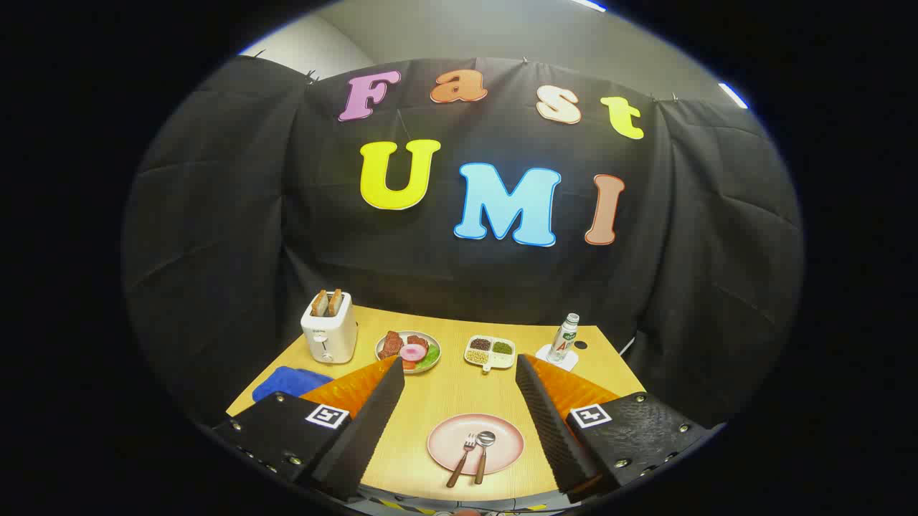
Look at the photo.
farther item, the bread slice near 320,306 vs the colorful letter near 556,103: the colorful letter
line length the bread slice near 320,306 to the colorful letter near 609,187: 1087 mm
